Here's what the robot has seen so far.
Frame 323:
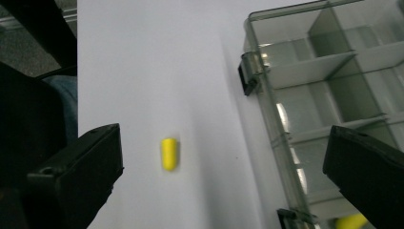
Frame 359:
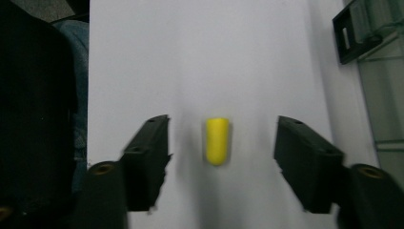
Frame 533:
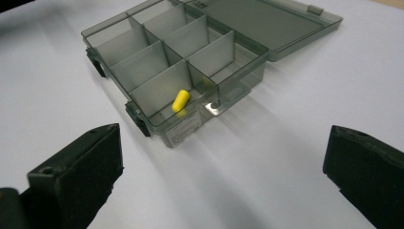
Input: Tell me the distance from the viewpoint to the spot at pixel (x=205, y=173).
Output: 176 mm
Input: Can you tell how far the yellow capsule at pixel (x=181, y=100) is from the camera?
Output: 213 mm
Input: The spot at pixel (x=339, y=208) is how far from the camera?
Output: 146 mm
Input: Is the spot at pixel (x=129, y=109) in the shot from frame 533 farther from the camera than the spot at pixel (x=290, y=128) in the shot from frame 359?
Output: yes
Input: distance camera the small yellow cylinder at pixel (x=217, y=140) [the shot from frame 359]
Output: 109 mm
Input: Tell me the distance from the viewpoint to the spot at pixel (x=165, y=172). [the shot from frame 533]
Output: 182 mm
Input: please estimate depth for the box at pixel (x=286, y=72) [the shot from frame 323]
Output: 152 mm
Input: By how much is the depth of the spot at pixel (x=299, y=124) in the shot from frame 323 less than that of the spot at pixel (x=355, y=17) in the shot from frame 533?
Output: 98 mm
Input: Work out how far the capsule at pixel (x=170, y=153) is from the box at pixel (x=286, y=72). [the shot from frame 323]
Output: 108 mm
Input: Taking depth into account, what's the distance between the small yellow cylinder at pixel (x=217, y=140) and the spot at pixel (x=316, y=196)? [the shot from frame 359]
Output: 53 mm
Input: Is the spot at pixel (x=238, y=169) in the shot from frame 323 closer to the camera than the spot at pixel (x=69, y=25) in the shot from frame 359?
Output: yes
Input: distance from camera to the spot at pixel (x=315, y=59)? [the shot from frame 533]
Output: 236 mm
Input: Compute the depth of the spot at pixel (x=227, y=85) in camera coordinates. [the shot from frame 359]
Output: 124 mm
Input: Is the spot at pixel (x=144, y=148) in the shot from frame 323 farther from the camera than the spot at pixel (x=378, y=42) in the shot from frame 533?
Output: no
